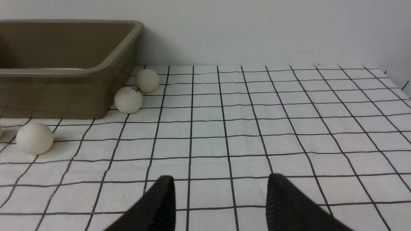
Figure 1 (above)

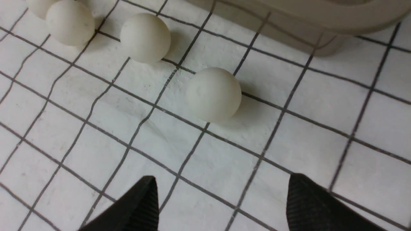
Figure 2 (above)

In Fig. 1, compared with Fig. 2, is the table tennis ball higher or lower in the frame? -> lower
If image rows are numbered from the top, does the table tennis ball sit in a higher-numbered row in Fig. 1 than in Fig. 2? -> yes
